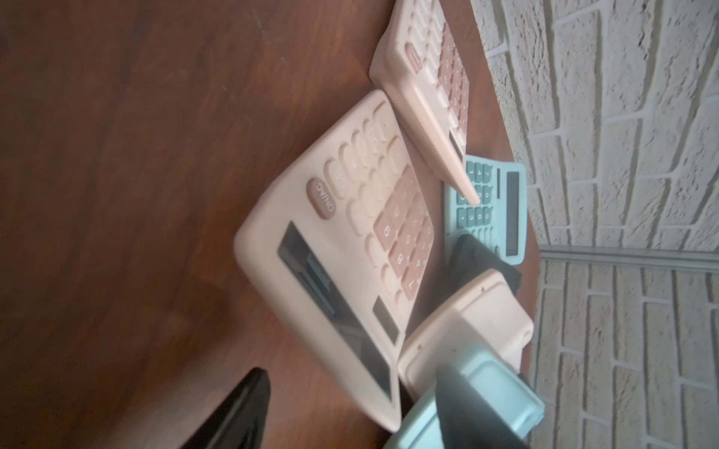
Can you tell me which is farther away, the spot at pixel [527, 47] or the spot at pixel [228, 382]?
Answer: The spot at pixel [527, 47].
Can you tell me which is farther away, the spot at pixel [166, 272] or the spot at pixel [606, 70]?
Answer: The spot at pixel [606, 70].
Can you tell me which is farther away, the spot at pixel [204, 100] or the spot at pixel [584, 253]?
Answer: The spot at pixel [584, 253].
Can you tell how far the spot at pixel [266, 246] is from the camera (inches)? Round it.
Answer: 3 inches.
